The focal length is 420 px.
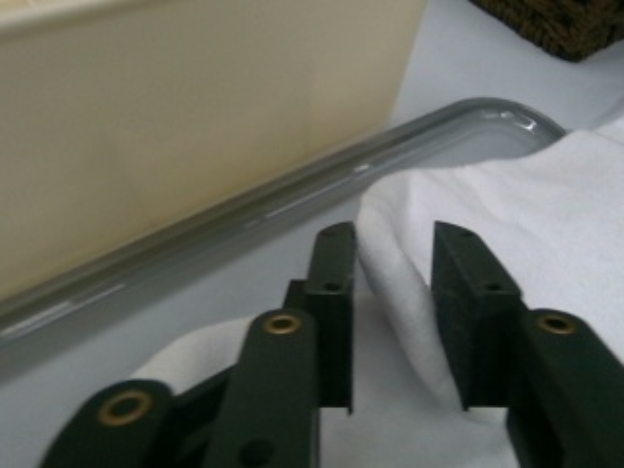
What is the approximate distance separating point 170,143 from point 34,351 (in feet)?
0.228

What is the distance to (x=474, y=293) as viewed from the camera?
7.0cm

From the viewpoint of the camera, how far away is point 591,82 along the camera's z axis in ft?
0.635

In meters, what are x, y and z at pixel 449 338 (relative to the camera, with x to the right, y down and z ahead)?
(0.028, 0.021, 0.084)

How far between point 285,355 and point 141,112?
0.235 feet

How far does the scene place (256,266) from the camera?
138mm

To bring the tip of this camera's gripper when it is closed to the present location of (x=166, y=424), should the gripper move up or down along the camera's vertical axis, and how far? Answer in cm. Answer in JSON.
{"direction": "down", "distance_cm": 1.7}

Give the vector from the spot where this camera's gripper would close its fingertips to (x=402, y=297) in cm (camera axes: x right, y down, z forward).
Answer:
(0.1, 0.7, -1.5)

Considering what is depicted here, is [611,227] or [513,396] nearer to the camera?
[513,396]

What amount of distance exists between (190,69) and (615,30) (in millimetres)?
216

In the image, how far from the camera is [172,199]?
13.2cm

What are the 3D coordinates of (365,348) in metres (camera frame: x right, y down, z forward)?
(0.016, 0.034, 0.124)

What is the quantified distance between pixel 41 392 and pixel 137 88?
8.4 centimetres

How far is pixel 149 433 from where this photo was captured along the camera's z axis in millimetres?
53

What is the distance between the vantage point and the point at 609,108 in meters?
0.184

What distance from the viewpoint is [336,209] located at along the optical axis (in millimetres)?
150

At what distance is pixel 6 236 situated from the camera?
10.9 cm

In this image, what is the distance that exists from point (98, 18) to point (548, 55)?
0.208 m

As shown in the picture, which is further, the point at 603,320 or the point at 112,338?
the point at 112,338

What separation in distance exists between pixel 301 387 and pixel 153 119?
79mm

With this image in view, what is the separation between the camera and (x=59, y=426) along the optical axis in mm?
114

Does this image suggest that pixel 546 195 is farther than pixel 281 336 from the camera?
Yes

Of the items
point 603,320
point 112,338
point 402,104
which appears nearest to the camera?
point 603,320

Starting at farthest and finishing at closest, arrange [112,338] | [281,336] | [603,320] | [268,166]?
[268,166] → [112,338] → [603,320] → [281,336]

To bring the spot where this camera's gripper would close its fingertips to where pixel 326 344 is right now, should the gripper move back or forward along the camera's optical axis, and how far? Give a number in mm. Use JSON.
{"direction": "back", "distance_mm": 38}

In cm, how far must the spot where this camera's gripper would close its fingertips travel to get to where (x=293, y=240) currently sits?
4.1

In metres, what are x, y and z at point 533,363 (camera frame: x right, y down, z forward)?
(0.032, 0.019, 0.059)
